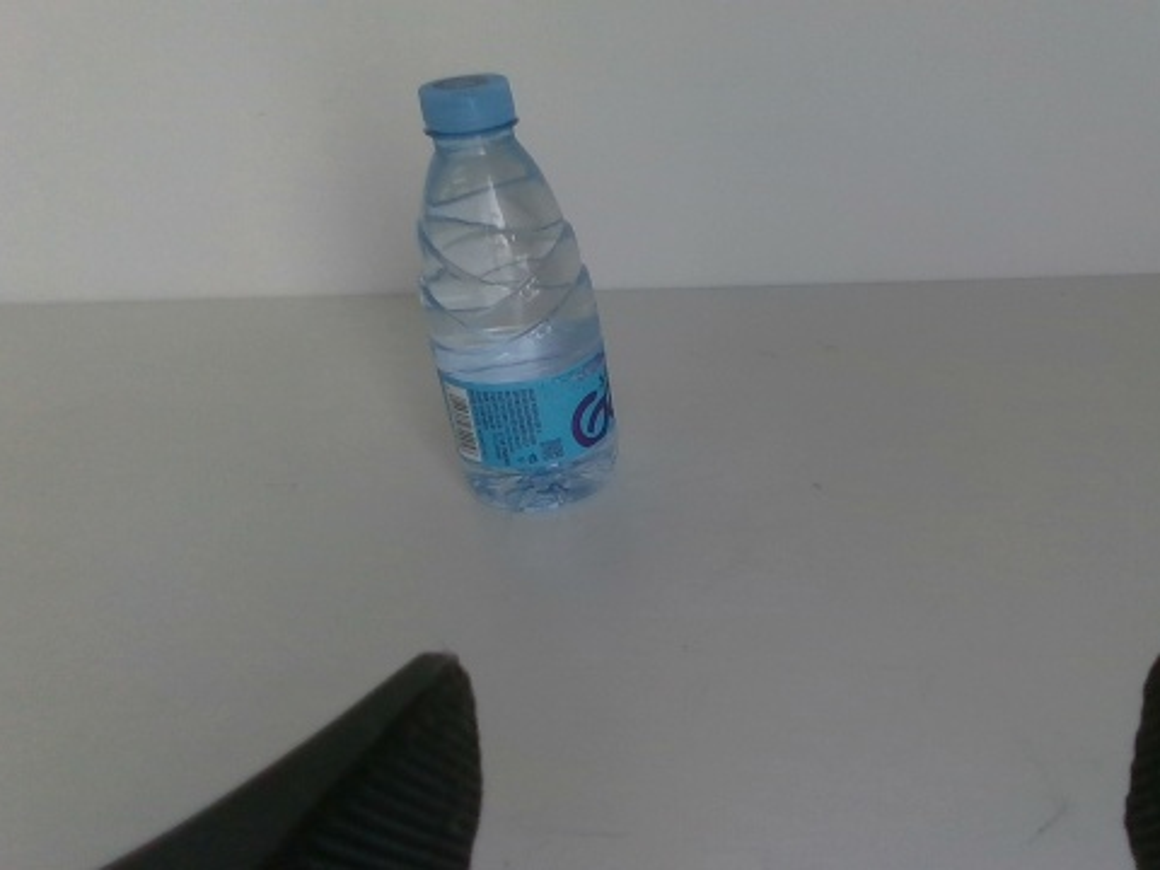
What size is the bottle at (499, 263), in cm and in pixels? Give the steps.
Physical size ≈ 16.7 cm
Edges: (455, 79), (557, 507)
Apparent size = √((557 − 455)² + (507 − 79)²) = 440 px
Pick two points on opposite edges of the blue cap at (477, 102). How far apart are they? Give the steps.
Physical size ≈ 3.1 cm
Edges: (421, 112), (512, 97)
Apparent size = √((512 − 421)² + (112 − 97)²) = 92 px
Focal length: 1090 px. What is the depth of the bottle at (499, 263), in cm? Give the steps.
Distance = focal length × physical size / apparent size = 1090 × 16.7 / 440 = 41.4 cm
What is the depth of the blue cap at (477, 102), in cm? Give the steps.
Distance = focal length × physical size / apparent size = 1090 × 3.1 / 92 = 36.7 cm
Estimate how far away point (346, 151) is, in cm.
62.4
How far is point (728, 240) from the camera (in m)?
0.634
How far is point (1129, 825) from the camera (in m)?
0.119
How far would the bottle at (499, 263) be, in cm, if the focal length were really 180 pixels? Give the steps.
Distance = focal length × physical size / apparent size = 180 × 16.7 / 440 = 6.8 cm
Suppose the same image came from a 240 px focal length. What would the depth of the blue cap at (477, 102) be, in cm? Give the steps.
Distance = focal length × physical size / apparent size = 240 × 3.1 / 92 = 8.1 cm
